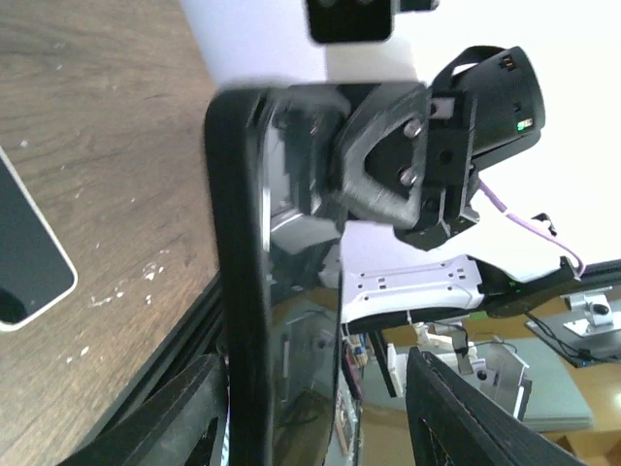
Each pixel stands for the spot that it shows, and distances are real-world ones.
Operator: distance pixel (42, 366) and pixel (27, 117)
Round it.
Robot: 21cm
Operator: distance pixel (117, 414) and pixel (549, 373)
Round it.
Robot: 396cm
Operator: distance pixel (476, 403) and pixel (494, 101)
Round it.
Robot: 22cm
